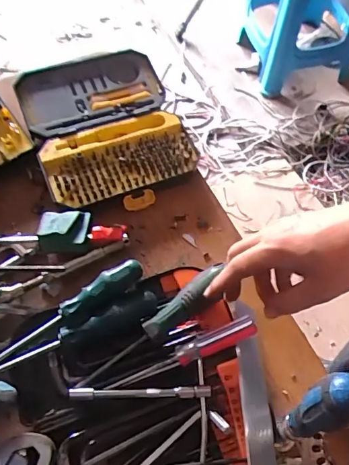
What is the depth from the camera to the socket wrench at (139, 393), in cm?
38.6
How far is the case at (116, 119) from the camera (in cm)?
53.7
